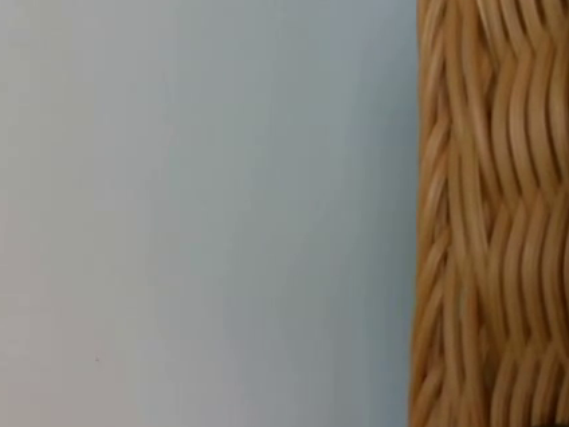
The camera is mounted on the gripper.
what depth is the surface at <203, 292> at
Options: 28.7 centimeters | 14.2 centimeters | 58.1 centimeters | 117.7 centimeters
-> 28.7 centimeters
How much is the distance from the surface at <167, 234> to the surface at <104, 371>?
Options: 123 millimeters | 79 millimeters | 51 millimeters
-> 51 millimeters
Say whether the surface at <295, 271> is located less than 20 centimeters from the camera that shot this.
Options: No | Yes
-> No
